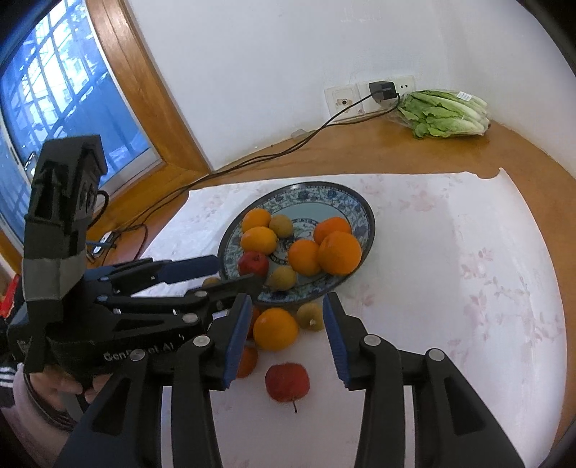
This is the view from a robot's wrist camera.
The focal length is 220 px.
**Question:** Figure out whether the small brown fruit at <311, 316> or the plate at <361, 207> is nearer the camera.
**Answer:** small brown fruit

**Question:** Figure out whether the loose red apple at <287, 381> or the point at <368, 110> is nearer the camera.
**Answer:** loose red apple at <287, 381>

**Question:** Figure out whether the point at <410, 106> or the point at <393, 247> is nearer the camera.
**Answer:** point at <393, 247>

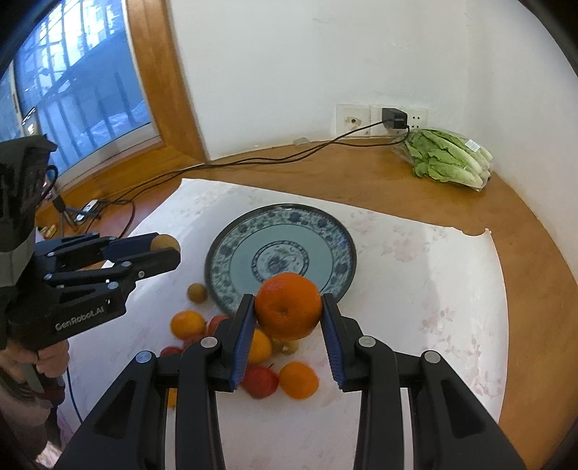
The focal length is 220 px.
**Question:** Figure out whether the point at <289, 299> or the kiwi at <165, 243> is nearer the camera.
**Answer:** point at <289, 299>

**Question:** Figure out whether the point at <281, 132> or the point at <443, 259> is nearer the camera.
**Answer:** point at <443, 259>

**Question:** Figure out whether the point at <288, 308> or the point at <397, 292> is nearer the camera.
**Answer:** point at <288, 308>

